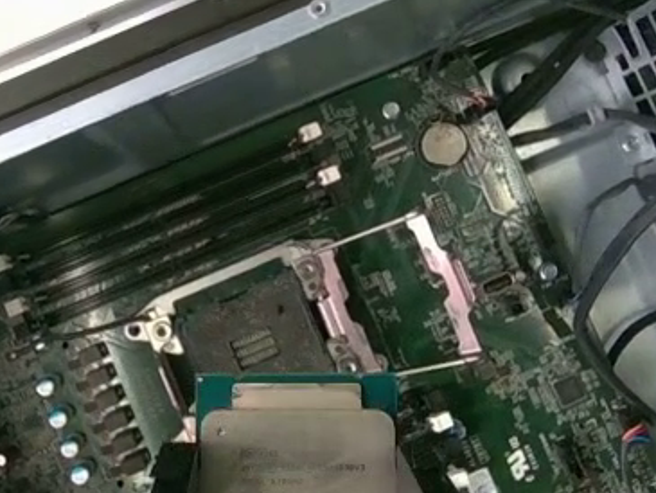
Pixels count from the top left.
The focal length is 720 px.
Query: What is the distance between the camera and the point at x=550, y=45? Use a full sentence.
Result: Along the camera's viewing axis, the point at x=550, y=45 is 34.8 cm out.
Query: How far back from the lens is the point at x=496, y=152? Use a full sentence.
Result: The point at x=496, y=152 lies at roughly 33.1 cm from the camera.
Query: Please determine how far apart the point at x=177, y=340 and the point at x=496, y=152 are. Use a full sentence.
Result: The vector from the point at x=177, y=340 to the point at x=496, y=152 has a length of 16.7 cm.
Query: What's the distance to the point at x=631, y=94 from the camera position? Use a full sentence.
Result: The camera is separated from the point at x=631, y=94 by 34.1 cm.
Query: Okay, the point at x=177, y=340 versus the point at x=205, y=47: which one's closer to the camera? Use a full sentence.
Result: Of the point at x=177, y=340 and the point at x=205, y=47, the one in front from the camera's view is the point at x=205, y=47.
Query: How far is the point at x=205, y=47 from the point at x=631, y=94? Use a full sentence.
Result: Between the point at x=205, y=47 and the point at x=631, y=94, the distance is 24.0 cm.
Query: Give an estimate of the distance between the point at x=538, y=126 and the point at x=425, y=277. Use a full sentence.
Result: The point at x=538, y=126 and the point at x=425, y=277 sit about 9.4 cm from each other.
